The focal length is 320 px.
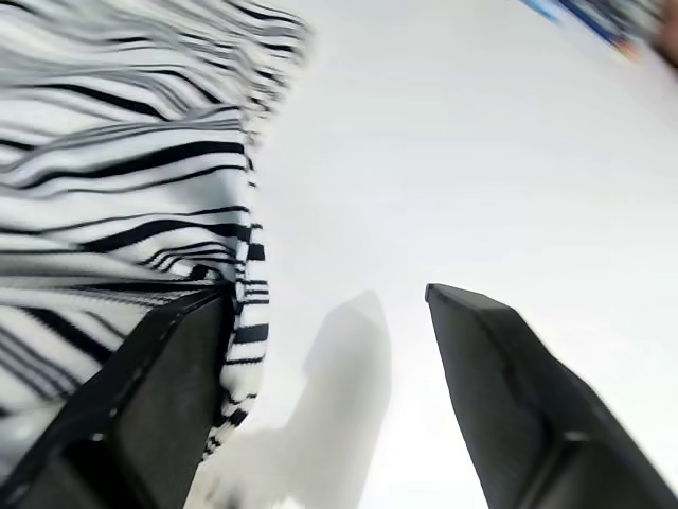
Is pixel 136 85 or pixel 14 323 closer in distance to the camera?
pixel 14 323

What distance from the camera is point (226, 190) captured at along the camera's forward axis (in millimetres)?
99

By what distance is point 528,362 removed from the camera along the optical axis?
59mm

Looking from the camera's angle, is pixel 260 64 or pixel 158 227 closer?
pixel 158 227

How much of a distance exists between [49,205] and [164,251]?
0.03 metres

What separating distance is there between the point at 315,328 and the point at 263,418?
3.0cm

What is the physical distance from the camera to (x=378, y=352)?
111 mm

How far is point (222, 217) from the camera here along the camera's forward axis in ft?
0.32

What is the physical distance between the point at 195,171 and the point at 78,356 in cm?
5.9

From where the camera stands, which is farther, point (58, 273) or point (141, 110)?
point (141, 110)

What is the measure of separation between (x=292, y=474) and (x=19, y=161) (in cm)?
11.3

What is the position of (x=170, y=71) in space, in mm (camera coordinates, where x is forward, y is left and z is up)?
(120, 63, 75)

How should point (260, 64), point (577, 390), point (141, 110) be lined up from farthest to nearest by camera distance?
point (260, 64) → point (141, 110) → point (577, 390)

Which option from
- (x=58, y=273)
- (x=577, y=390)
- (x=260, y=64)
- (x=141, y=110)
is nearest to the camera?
(x=577, y=390)

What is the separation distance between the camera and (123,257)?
8.6 cm

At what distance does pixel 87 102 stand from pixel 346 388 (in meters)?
0.12

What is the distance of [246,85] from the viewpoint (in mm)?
138

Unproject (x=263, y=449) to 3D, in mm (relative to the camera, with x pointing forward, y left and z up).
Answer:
(85, 20, -47)

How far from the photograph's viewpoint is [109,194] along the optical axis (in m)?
0.09

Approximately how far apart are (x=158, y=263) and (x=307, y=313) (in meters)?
0.04

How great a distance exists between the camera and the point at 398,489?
0.10m

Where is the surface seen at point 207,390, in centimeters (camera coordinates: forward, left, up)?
(7.6, 3.1, -2.8)

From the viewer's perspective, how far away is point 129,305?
3.27 inches
